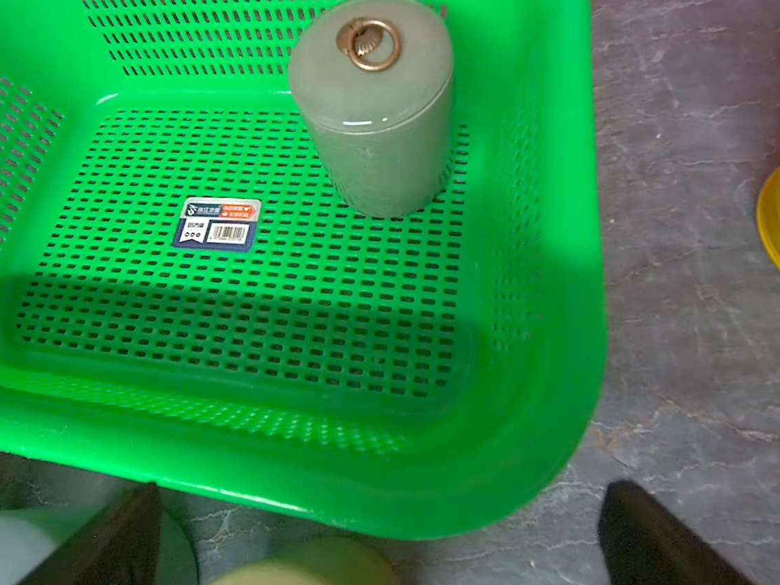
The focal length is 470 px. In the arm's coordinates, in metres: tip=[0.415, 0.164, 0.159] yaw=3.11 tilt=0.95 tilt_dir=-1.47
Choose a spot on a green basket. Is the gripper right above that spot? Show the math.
Green basket: pixel (359, 375)
Going straight down, the gripper lands at: (404, 510)
Offset right in the image ≈ -0.035 m
Offset up in the image ≈ 0.059 m
Image right, in the arm's axes = (cos(yaw), sin(yaw)) = (cos(3.11), sin(3.11)) = (-1.000, 0.032)
Image up, in the arm's axes = (-sin(yaw), cos(yaw)) = (-0.032, -1.000)
Move = offset right × image right + offset up × image up = -0.035 × (-1.000, 0.032) + 0.059 × (-0.032, -1.000) = (0.033, -0.060) m
Target = tip + move = (0.415, 0.164) + (0.033, -0.060) = (0.448, 0.104) m
Distance to move = √(0.033² + (-0.060)²) = 0.068 m
Lined up (within 0.02 m)? 0.068 ≥ 0.02, so no
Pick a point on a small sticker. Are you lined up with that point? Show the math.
Small sticker: pixel (216, 225)
Going straight down, the gripper lands at: (404, 510)
Offset right in the image ≈ -0.128 m
Offset up in the image ≈ 0.148 m
Image right, in the arm's axes = (cos(yaw), sin(yaw)) = (cos(3.11), sin(3.11)) = (-1.000, 0.032)
Image up, in the arm's axes = (-sin(yaw), cos(yaw)) = (-0.032, -1.000)
Move = offset right × image right + offset up × image up = -0.128 × (-1.000, 0.032) + 0.148 × (-0.032, -1.000) = (0.123, -0.152) m
Target = tip + move = (0.415, 0.164) + (0.123, -0.152) = (0.538, 0.012) m
Distance to move = √(0.123² + (-0.152)²) = 0.196 m
Lined up (within 0.02 m)? 0.196 ≥ 0.02, so no
